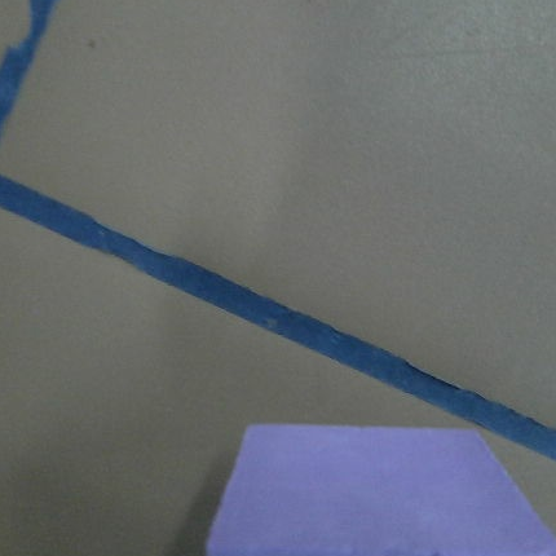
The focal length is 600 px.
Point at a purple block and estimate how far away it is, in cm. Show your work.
Location: (325, 501)
Endpoints: (223, 500), (526, 500)
Span in the image = 526 − 223 = 303 px
Physical span ≈ 6.1 cm
Depth = focal length × physical span / span in the image = 600 × 6.1 / 303 = 12.1 cm
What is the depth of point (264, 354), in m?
0.200
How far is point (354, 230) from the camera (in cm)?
19.9
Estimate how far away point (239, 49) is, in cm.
19.9
